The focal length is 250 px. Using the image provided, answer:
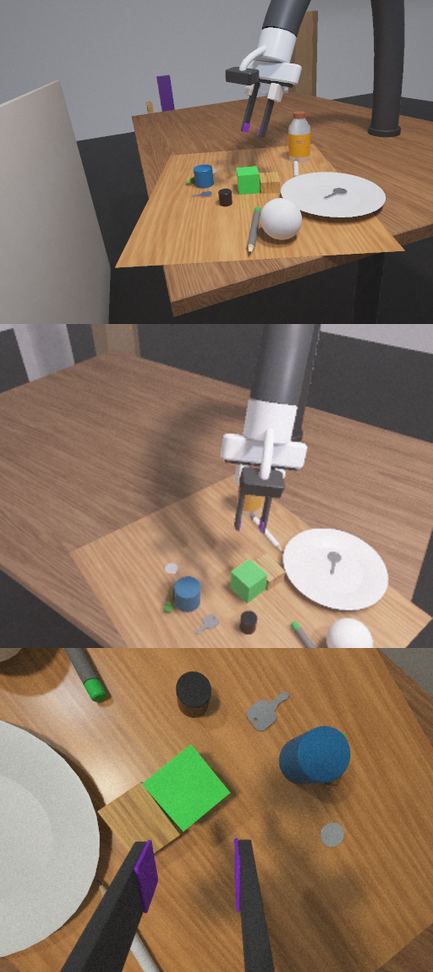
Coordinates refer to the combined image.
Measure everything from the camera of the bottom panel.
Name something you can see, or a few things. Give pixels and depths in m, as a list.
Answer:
- cylinder (193,693): 0.197 m
- key (264,712): 0.229 m
- plate (21,839): 0.214 m
- pen (143,959): 0.226 m
- cube (186,788): 0.185 m
- coin (332,834): 0.247 m

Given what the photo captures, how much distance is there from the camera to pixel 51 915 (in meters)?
0.211

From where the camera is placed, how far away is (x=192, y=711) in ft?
0.681

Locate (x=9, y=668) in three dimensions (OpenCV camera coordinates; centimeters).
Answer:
(-16.4, -11.3, 20.7)

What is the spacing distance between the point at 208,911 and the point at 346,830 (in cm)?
15.7

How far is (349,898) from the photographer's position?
256 mm

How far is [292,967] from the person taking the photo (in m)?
0.255

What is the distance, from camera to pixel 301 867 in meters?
0.248

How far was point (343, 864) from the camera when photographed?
253 millimetres

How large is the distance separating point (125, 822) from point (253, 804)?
113mm

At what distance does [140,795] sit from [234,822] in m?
0.088

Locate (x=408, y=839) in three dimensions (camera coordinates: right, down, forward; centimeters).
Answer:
(20.0, 3.1, 25.9)

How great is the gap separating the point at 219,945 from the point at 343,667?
29.1 centimetres

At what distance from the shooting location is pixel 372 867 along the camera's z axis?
0.842 ft

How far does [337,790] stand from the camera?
0.246m
